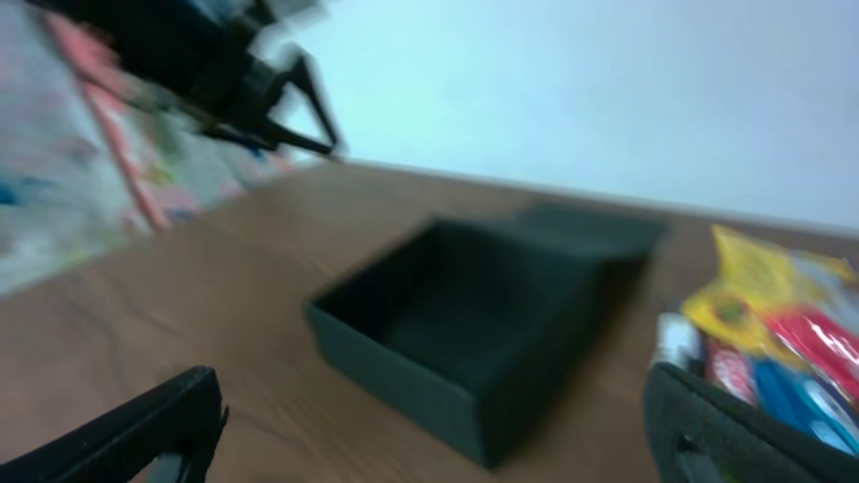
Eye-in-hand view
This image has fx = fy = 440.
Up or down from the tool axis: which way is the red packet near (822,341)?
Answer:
down
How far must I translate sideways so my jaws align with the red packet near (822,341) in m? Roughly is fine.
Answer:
right 0.28m
